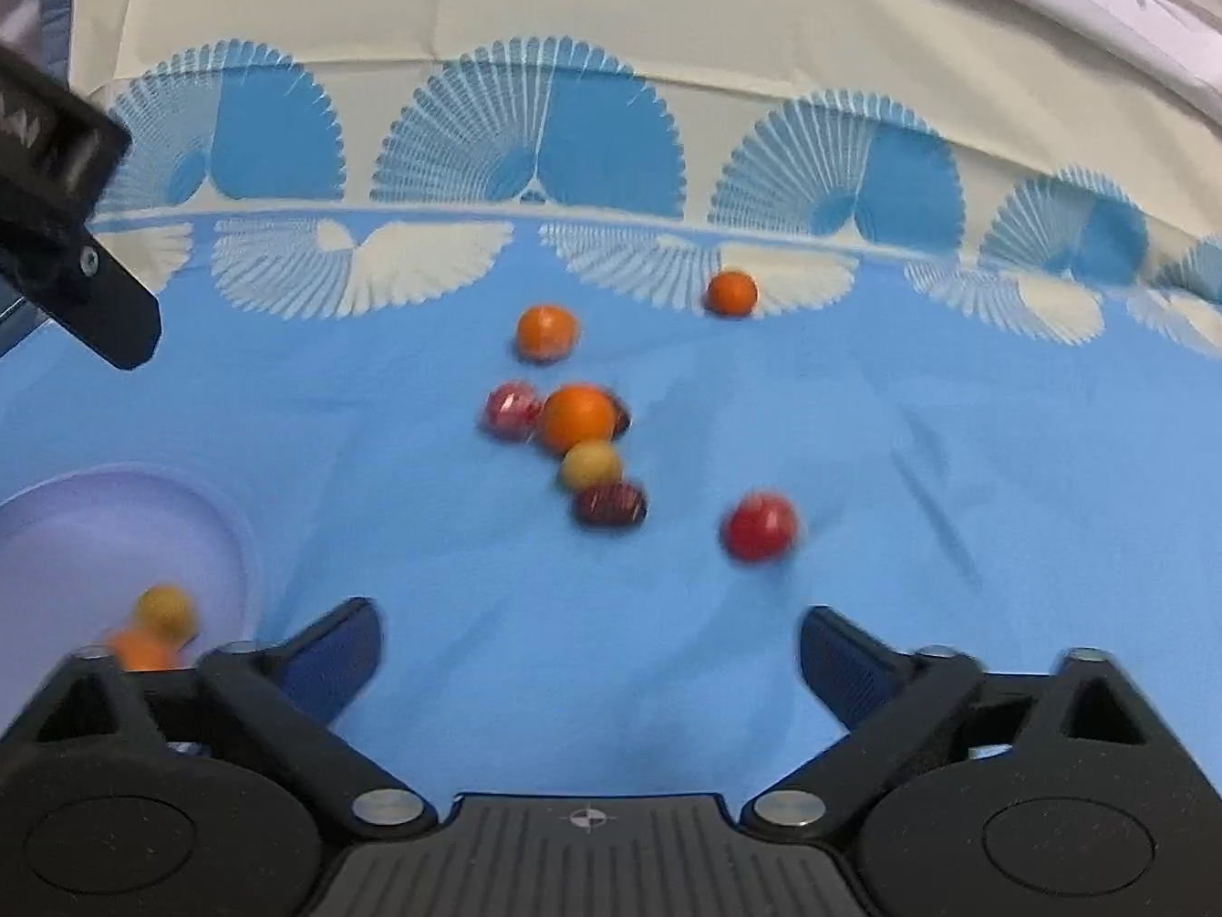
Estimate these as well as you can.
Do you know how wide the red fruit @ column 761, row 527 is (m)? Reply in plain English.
Edge to edge, the red fruit @ column 761, row 527 spans 0.034 m.

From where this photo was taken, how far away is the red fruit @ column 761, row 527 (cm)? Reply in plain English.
The red fruit @ column 761, row 527 lies at roughly 28.6 cm from the camera.

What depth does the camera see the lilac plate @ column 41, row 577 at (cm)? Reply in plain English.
The lilac plate @ column 41, row 577 is at a depth of 24.1 cm.

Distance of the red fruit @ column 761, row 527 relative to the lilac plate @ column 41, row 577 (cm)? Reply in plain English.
The Euclidean distance from the lilac plate @ column 41, row 577 to the red fruit @ column 761, row 527 measures 33.6 cm.

